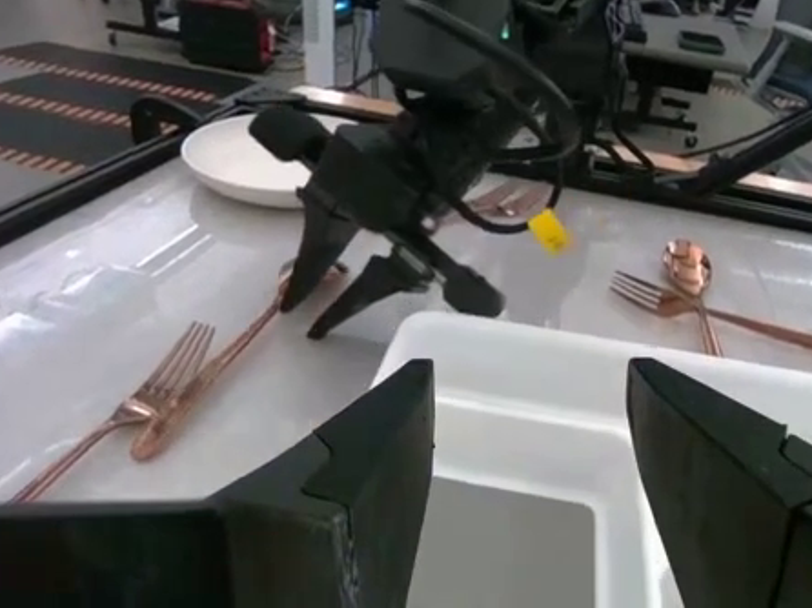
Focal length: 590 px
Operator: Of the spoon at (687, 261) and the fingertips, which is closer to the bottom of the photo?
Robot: the fingertips
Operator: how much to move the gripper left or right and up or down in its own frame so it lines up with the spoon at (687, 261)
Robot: right 0.156 meters; down 0.094 meters
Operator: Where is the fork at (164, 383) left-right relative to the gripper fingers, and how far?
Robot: left 0.191 meters
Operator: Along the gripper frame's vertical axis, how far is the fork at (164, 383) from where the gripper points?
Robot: down 0.107 meters
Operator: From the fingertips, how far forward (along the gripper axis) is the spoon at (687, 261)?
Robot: 0.376 meters
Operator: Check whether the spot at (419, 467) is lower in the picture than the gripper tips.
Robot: yes
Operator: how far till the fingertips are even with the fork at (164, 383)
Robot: 0.192 meters
